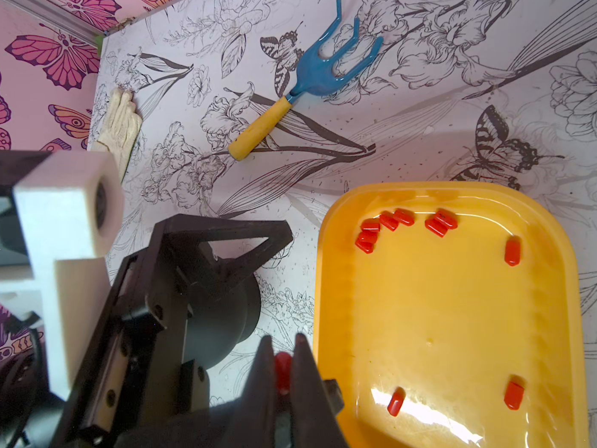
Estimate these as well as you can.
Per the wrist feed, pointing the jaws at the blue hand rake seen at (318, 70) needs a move up.
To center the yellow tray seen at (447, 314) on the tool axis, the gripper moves 14.2 centimeters right and 11.6 centimeters down.
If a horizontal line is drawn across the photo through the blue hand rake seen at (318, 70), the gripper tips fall below it.
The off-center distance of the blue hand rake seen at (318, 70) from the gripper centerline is 4.0 centimeters right.
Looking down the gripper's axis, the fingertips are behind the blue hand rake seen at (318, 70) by 30.5 centimeters.
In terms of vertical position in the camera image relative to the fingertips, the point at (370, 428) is further down.
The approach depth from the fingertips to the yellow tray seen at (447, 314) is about 11.7 centimeters.
